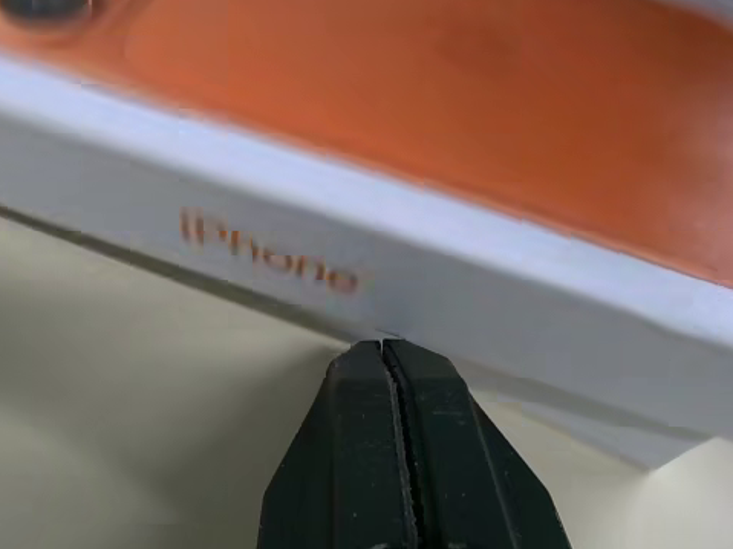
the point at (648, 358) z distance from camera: 0.085 m.
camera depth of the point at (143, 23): 0.091 m.
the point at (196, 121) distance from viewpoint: 0.082 m.
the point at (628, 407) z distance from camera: 0.094 m.
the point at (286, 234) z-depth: 0.084 m.
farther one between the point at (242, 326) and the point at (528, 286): The point at (242, 326).
